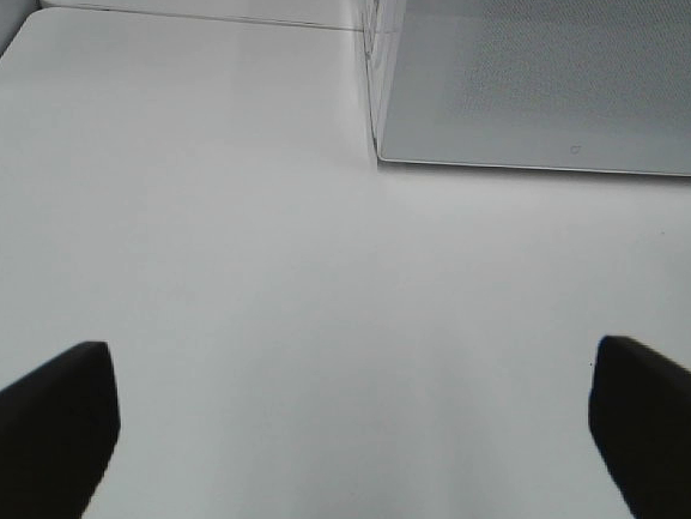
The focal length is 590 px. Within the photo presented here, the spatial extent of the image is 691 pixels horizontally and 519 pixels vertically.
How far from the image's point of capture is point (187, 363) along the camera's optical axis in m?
0.387

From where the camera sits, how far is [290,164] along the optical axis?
0.521 m

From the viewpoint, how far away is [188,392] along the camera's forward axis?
0.374m

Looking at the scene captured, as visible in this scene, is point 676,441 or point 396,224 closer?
point 676,441

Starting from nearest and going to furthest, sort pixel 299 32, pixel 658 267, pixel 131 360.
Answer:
1. pixel 131 360
2. pixel 658 267
3. pixel 299 32

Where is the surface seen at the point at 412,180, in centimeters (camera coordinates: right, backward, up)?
(6.0, -52.1, 7.0)

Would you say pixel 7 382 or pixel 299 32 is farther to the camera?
pixel 299 32

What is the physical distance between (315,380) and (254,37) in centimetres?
42.7

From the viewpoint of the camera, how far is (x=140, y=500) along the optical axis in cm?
33.2

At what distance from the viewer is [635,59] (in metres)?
0.445

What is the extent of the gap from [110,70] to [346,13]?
28.4 cm

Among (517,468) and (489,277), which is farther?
(489,277)

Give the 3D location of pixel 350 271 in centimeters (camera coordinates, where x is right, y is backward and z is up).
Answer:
(0.4, -44.9, -0.9)

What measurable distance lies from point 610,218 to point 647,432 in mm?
449

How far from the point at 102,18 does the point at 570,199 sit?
0.529 metres

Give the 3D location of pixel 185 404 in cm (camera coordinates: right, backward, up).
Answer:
(-9.8, -36.9, -8.8)

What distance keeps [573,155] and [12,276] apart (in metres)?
0.456

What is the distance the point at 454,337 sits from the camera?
41.8 cm

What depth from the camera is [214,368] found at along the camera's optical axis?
38.6 cm

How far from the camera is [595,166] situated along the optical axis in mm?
529

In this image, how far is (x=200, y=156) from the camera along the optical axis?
518 mm

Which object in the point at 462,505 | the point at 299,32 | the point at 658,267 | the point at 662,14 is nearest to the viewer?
the point at 462,505

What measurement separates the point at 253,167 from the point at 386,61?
0.147 metres
